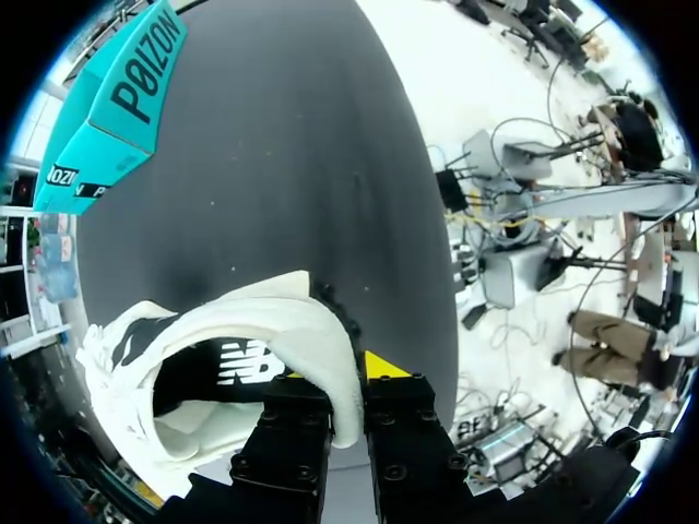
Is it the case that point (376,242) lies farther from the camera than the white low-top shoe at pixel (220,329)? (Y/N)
Y

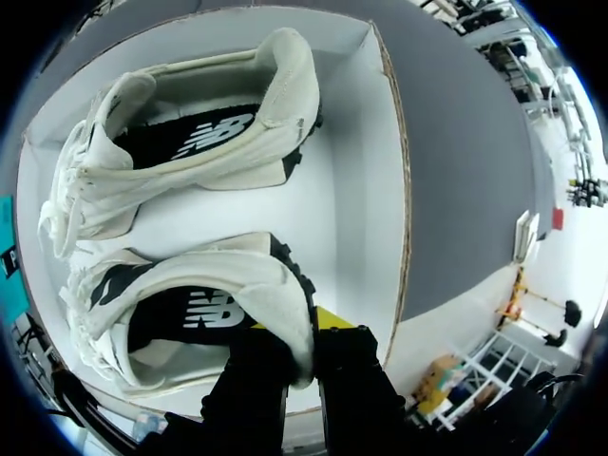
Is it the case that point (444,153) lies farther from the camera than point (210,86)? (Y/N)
Y

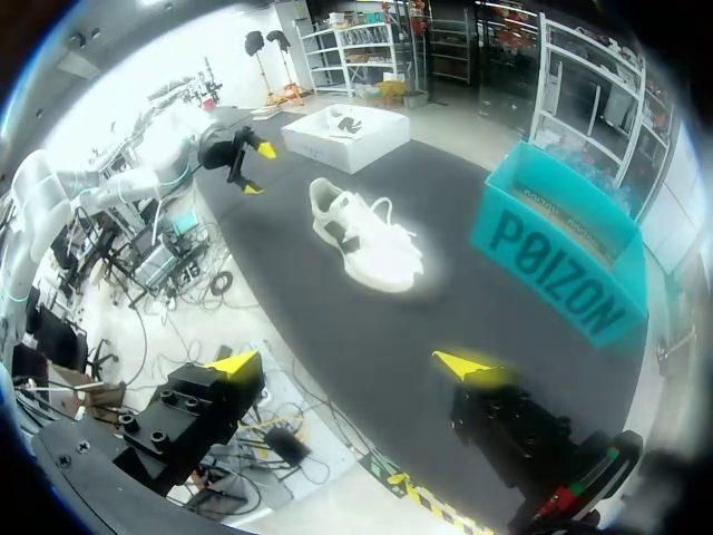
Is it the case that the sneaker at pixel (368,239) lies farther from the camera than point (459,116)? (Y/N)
N

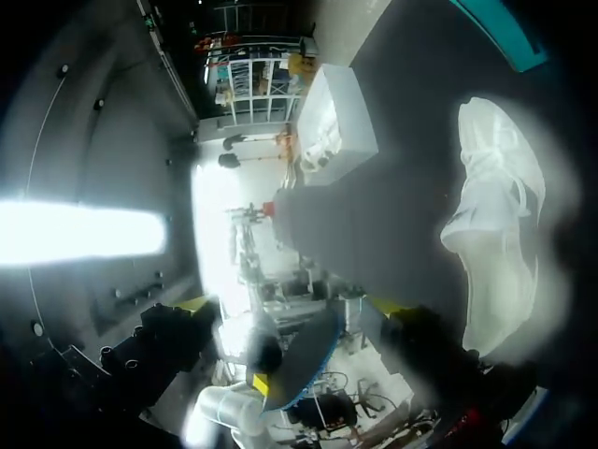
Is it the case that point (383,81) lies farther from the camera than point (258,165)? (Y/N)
N

